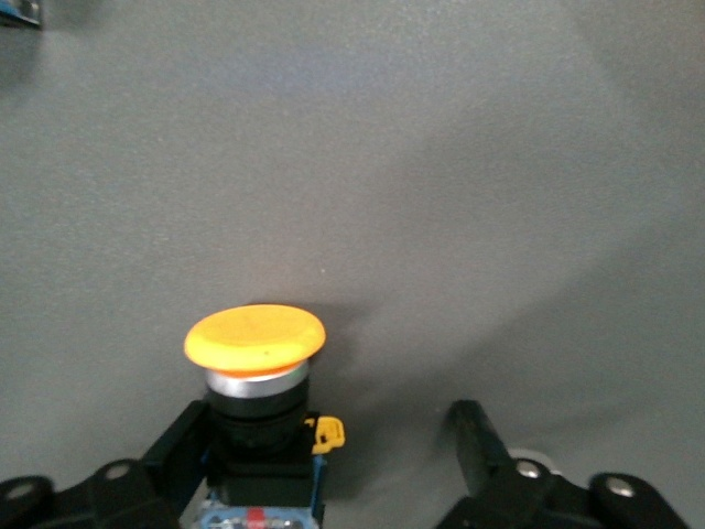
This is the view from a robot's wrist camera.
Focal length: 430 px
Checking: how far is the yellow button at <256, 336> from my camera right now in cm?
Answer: 11.8 cm
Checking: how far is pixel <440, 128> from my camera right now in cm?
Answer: 13.2 cm
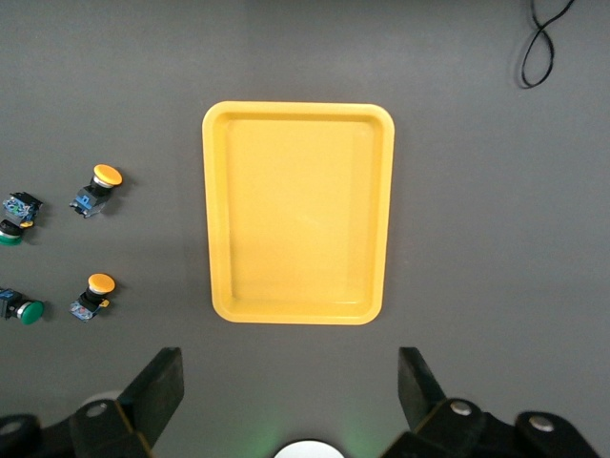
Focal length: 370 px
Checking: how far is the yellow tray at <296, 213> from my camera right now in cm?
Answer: 56.7 cm
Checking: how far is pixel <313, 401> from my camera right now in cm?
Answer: 66.2 cm
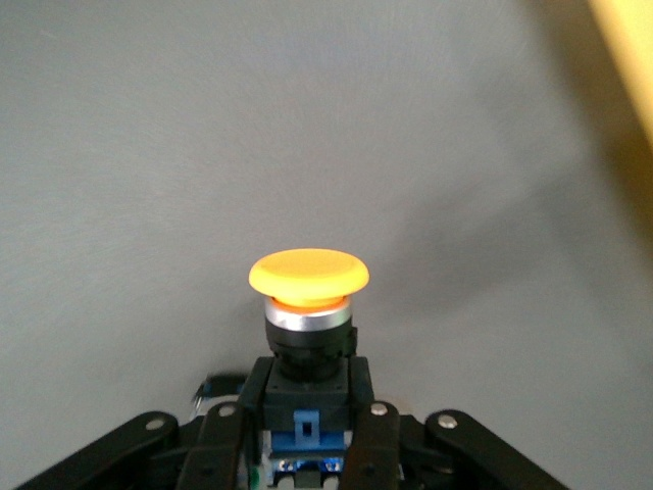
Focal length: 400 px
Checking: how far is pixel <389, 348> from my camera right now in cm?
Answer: 26.8 cm
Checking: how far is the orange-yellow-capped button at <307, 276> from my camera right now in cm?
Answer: 12.2 cm
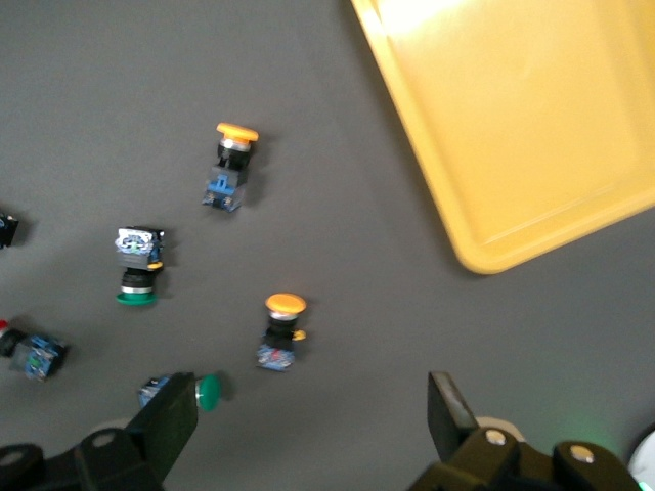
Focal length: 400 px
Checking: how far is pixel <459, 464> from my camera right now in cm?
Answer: 9.0 cm
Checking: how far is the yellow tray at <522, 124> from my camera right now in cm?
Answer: 39.0 cm
